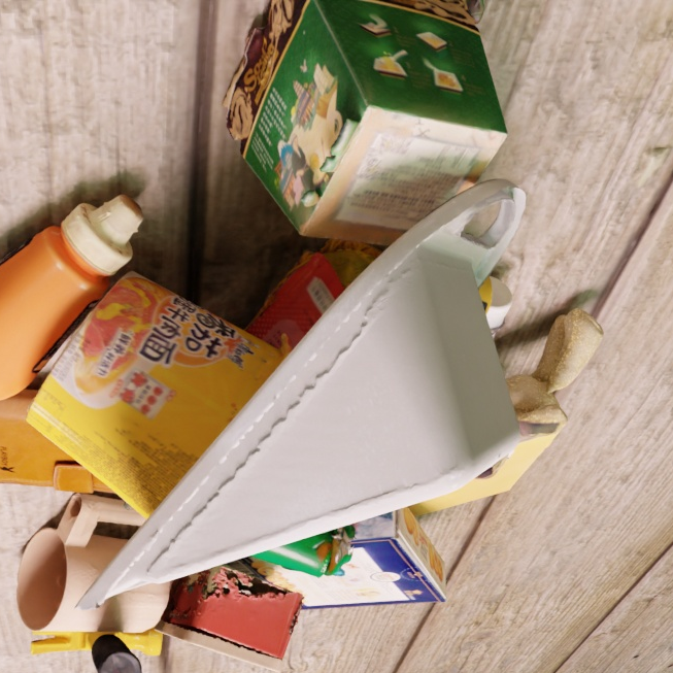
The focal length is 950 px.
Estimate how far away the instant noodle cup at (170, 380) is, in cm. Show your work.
Edges: (222, 318), (93, 476)
Physical size ≈ 12.3 cm
Size in pixels = √((222 - 93)² + (476 - 318)²) = 204 px
Distance = focal length · physical size / size in pixels = 950 · 12.3 / 204 = 57.3 cm
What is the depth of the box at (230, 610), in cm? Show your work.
Edges: (172, 587), (294, 628)
Physical size ≈ 11.1 cm
Size in pixels = √((294 - 172)² + (628 - 587)²) = 129 px
Distance = focal length · physical size / size in pixels = 950 · 11.1 / 129 = 81.7 cm
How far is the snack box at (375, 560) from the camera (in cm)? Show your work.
Edges: (250, 566), (440, 555)
Physical size ≈ 17.7 cm
Size in pixels = √((440 - 250)² + (566 - 555)²) = 190 px
Distance = focal length · physical size / size in pixels = 950 · 17.7 / 190 = 88.5 cm
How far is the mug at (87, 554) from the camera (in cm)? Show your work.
Edges: (17, 582), (170, 583)
Physical size ≈ 13.0 cm
Size in pixels = √((170 - 17)² + (583 - 582)²) = 153 px
Distance = focal length · physical size / size in pixels = 950 · 13.0 / 153 = 80.7 cm
